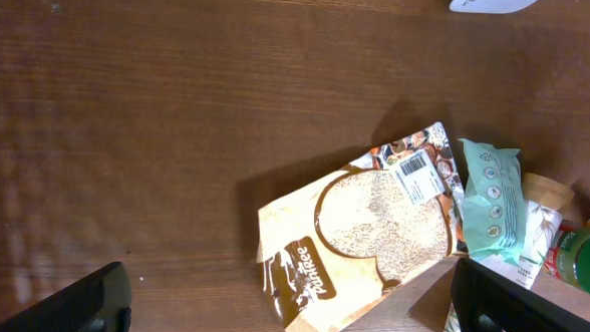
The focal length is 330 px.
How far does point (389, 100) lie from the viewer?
341mm

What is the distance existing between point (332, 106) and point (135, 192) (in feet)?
0.685

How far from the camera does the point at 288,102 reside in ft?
1.065

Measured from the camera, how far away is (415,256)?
13.11 inches

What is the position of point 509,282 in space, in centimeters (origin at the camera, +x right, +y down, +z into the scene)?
(5.4, 2.9, 8.2)

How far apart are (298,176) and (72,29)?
248mm

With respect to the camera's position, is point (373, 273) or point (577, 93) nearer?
point (373, 273)

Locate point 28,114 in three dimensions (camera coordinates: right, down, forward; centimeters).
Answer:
(-24.0, -4.6, 28.8)

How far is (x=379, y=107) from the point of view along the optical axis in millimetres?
340

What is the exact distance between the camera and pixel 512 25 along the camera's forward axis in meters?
0.358

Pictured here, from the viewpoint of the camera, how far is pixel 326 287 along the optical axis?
1.041 feet

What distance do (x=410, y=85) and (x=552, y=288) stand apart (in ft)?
0.982

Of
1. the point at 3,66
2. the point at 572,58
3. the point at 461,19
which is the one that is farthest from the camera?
the point at 572,58

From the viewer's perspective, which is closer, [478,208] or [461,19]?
[478,208]

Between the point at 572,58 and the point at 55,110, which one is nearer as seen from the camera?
the point at 55,110

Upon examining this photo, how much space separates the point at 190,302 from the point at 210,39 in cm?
25.7

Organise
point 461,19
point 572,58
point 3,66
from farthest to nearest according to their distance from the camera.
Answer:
1. point 572,58
2. point 461,19
3. point 3,66

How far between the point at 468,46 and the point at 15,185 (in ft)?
1.539

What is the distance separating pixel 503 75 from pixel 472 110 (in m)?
0.055

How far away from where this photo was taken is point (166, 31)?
303 millimetres

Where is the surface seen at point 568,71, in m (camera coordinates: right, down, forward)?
(0.316, -0.109, 0.373)

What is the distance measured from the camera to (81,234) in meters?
0.302

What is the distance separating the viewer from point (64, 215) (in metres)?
0.298
